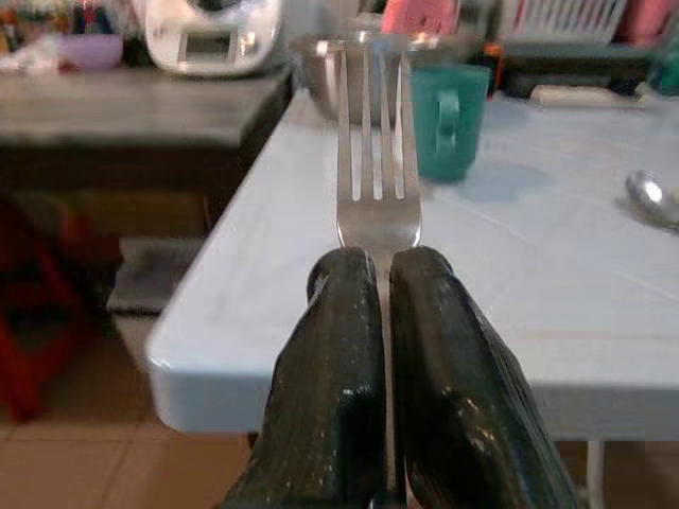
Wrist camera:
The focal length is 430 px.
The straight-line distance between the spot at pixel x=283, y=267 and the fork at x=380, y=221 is 16.3 centimeters.
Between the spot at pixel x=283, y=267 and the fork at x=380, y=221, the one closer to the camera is the fork at x=380, y=221.
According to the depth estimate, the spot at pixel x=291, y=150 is 51.3 centimeters from the camera.
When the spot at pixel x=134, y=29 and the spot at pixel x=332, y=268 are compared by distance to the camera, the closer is the spot at pixel x=332, y=268.
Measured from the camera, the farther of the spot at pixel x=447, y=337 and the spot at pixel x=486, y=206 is the spot at pixel x=486, y=206.
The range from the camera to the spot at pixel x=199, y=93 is 78.2 centimeters.
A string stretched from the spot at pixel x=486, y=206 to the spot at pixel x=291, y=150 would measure 24.5 centimeters.
